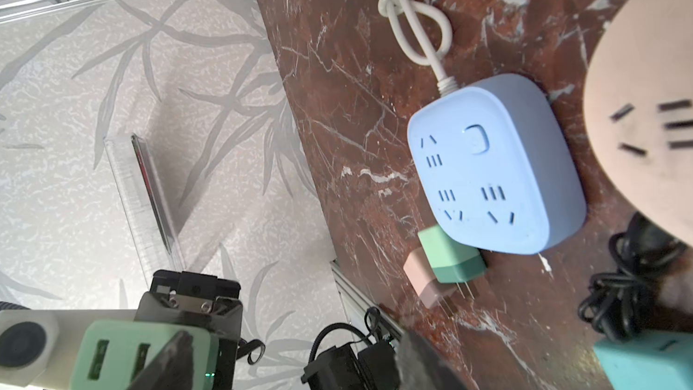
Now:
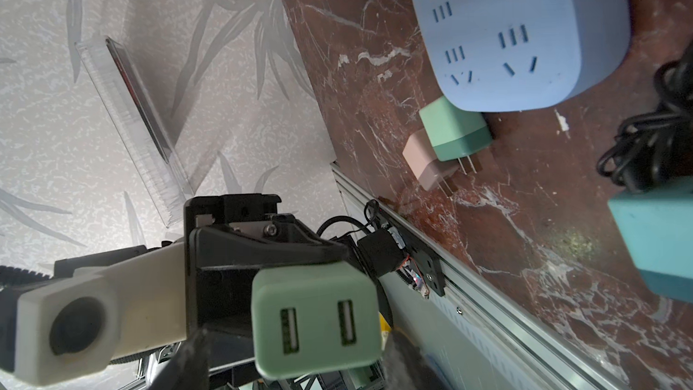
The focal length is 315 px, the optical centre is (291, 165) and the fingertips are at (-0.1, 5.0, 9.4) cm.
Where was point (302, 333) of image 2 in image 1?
out of view
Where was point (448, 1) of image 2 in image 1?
[438, 154]
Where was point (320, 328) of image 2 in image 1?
out of view
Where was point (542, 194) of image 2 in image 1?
[537, 327]
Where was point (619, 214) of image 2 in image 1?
[605, 362]
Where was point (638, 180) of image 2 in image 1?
[615, 330]
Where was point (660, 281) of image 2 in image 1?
out of view
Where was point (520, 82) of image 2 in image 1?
[502, 230]
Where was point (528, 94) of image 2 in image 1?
[510, 241]
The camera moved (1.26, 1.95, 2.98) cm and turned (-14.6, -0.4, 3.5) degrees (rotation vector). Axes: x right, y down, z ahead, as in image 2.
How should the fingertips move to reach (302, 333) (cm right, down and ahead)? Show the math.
In image 1: out of view, so can't triangulate
Depth by eye ≈ 9.7 cm
Right of the camera ≈ 0.3 cm
Down from the camera ≈ 4.8 cm
Offset = (right, down, depth) - fingertips = (0.3, 4.8, 9.7) - (-0.1, 5.0, 9.4) = (0.4, -0.2, 0.3) cm
Between the fingers? yes
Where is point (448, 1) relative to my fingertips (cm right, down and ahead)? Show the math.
In image 1: (438, 154)
Lens distortion: small, but non-square pixels can throw off triangulation
Depth by eye ≈ 18.2 cm
Right of the camera ≈ 9.1 cm
Down from the camera ≈ -8.9 cm
Offset = (right, down, depth) - fingertips = (9.1, -8.9, 18.2) - (-0.1, 5.0, 9.4) = (9.2, -13.9, 8.8) cm
Between the fingers? no
